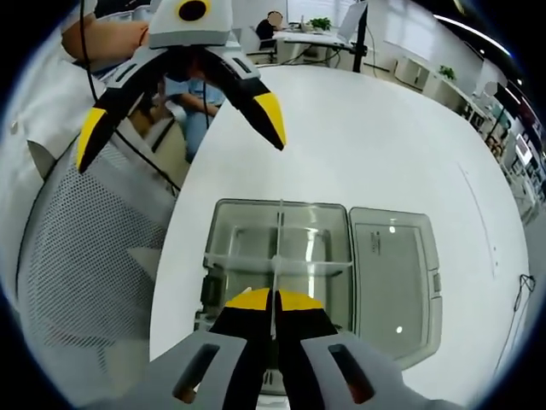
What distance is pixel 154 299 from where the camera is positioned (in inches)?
5.92

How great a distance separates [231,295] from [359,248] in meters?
0.127

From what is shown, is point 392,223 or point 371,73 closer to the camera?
point 392,223

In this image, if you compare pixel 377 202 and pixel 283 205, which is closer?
pixel 283 205

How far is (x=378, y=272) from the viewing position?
13.7cm

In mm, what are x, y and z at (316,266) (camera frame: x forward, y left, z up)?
(129, -33, -43)

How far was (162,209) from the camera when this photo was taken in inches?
8.05

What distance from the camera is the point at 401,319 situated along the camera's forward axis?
0.114 metres

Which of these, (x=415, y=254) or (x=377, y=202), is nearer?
(x=415, y=254)

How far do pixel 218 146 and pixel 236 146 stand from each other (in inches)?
1.18

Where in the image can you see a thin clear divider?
(277, 256)

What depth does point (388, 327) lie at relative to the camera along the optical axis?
0.366 ft

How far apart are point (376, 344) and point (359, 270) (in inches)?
2.91

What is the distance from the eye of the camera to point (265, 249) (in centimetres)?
17.9

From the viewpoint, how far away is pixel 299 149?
25.2 centimetres

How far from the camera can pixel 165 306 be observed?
148 millimetres

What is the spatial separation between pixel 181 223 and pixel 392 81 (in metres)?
4.495

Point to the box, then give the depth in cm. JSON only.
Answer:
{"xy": [235, 235], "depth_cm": 18.7}

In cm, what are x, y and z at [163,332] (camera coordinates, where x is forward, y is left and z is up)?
(13.2, 11.8, -13.2)
